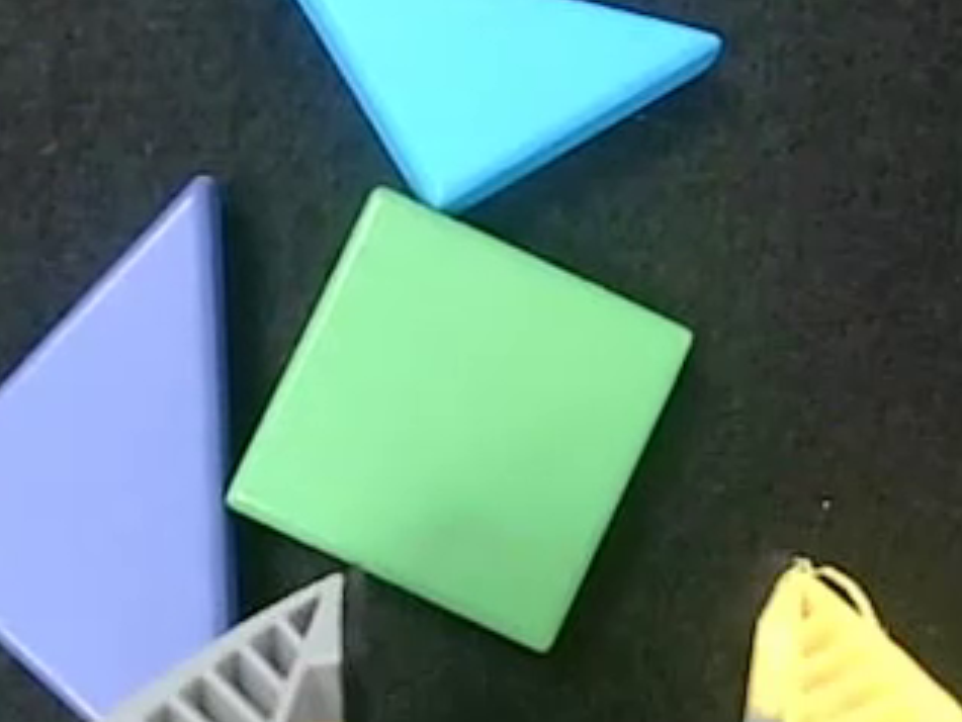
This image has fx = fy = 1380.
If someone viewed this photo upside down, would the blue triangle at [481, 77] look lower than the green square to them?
yes

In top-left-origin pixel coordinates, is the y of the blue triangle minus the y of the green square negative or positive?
negative

